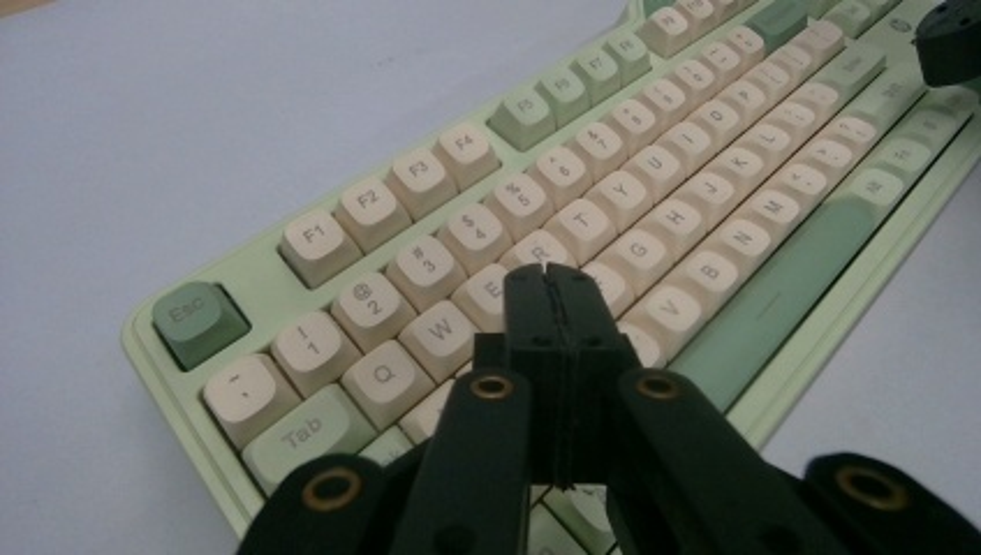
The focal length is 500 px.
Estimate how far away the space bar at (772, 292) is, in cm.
13.7
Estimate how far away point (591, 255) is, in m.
0.156
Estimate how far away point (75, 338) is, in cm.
16.8
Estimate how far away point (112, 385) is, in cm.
15.8
